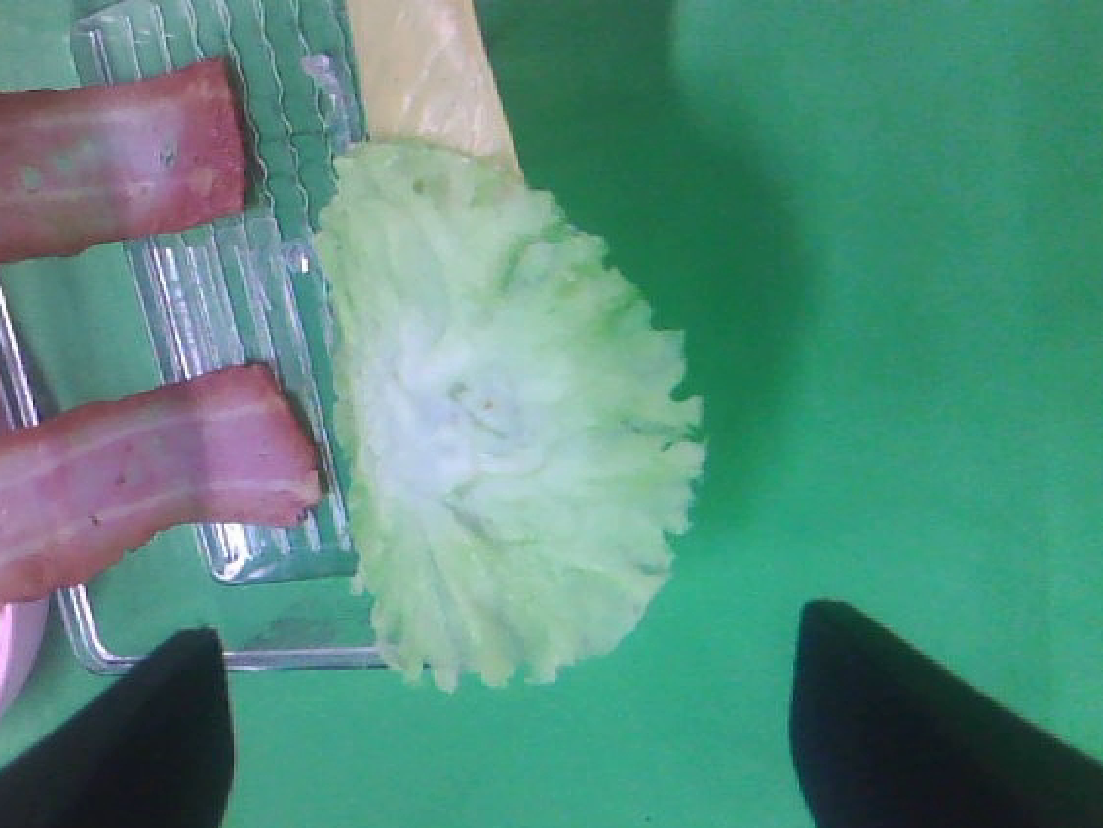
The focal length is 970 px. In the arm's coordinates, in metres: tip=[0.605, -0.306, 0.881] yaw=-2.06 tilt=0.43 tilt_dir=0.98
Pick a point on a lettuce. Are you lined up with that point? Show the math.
Lettuce: pixel (494, 419)
Spot straight below the gripper: (660, 471)
Error right in the image ≈ -0.035 m
Error up in the image ≈ 0.005 m
Image right, in the arm's axes = (cos(yaw), sin(yaw)) = (cos(-2.06), sin(-2.06)) = (-0.470, -0.883)
Image up, in the arm's axes = (-sin(yaw), cos(yaw)) = (0.883, -0.470)
Move = error right * image right + error up * image up = -0.035 * (-0.470, -0.883) + 0.005 * (0.883, -0.470) = (0.021, 0.029) m
Target = tip + move = (0.605, -0.306) + (0.021, 0.029) = (0.626, -0.277) m
Distance to move = sqrt(0.021^2 + 0.029^2) = 0.036 m
Lined up (within 0.02 m)? 0.036 >= 0.02, so no
